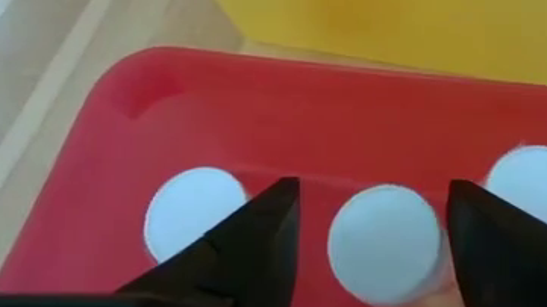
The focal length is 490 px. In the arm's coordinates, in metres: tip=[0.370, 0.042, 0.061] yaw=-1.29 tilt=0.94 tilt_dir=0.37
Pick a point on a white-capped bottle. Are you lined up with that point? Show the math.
White-capped bottle: at (384, 244)
Spot straight below the gripper: (377, 206)
Gap right in the image ~ 0.001 m
Gap up in the image ~ -0.008 m
Image right, in the arm's axes = (cos(yaw), sin(yaw)) = (cos(-1.29), sin(-1.29)) = (0.277, -0.961)
Image up, in the arm's axes = (-sin(yaw), cos(yaw)) = (0.961, 0.277)
Move = gap right * image right + gap up * image up = 0.001 * (0.277, -0.961) + (-0.008) * (0.961, 0.277) = (-0.007, -0.003) m
Goal = tip + move = (0.370, 0.042) + (-0.007, -0.003) = (0.363, 0.039) m
Distance to move = sqrt((-0.007)**2 + (-0.003)**2) = 0.008 m
Lined up (within 0.02 m)? 0.008 < 0.02, so yes
